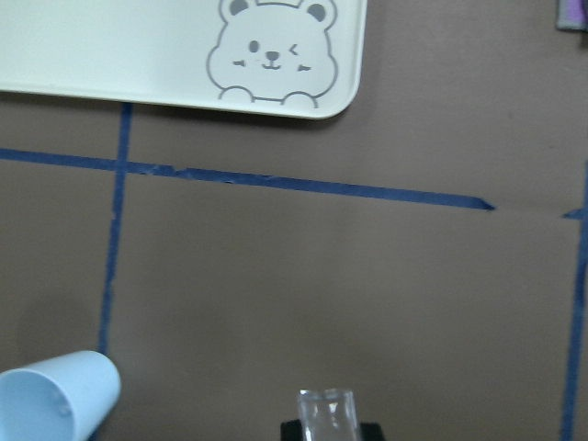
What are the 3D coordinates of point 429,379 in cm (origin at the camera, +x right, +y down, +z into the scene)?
(11.1, 13.3, 35.1)

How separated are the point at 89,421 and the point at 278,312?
0.161 meters

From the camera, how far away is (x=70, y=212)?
1.243ft

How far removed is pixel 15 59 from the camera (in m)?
0.383

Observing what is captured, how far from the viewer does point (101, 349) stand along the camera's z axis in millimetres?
375

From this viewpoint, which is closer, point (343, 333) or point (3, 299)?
point (343, 333)

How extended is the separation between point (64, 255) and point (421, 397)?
332 millimetres

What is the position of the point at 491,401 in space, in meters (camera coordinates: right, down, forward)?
(0.160, 0.149, 0.346)

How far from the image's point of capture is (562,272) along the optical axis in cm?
34.3

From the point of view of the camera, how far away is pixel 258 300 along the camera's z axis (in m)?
0.364

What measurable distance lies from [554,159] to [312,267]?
0.216 metres

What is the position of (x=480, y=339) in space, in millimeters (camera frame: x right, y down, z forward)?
(152, 99, 348)

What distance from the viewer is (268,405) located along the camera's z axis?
14.24 inches

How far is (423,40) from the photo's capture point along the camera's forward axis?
0.356 metres

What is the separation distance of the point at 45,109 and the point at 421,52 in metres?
0.334

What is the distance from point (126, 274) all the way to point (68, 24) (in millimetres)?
230

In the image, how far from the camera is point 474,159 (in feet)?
1.151

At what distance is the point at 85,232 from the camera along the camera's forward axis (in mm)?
378

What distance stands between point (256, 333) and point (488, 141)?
0.252 meters

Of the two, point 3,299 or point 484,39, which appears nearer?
point 484,39

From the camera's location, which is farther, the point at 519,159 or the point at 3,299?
the point at 3,299
